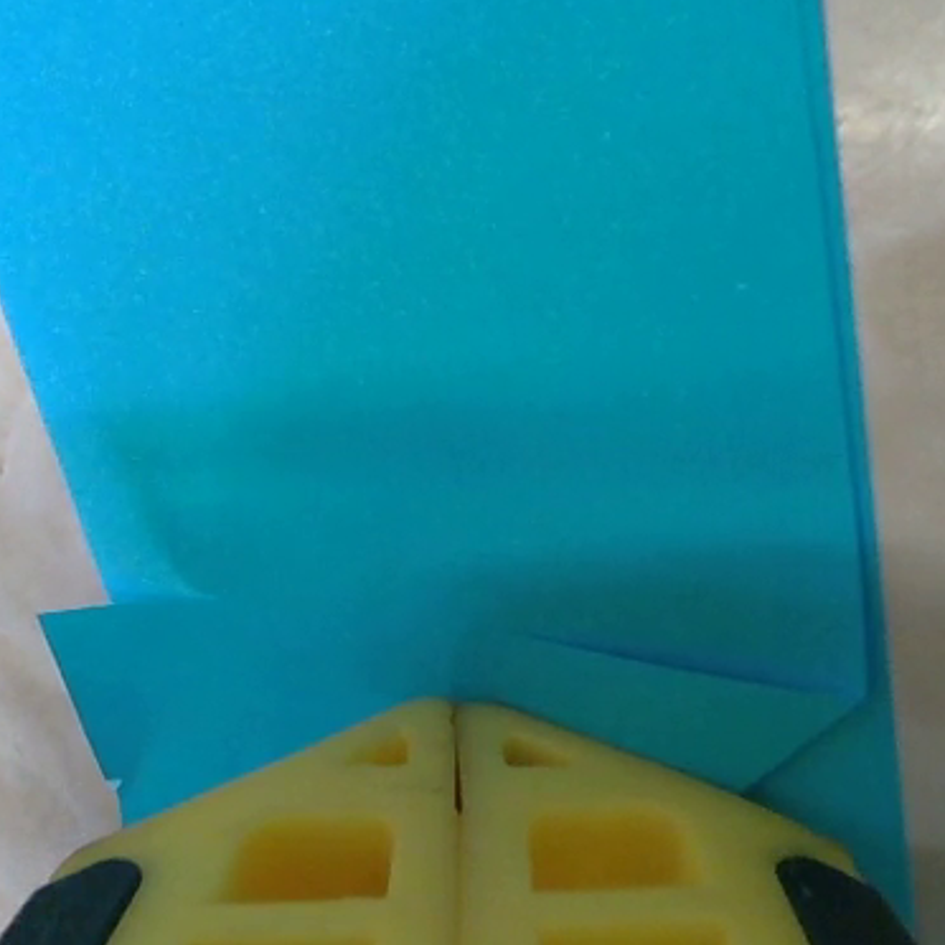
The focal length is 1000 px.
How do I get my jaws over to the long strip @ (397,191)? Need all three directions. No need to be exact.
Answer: 0.00 m left, 0.05 m up, 0.01 m forward
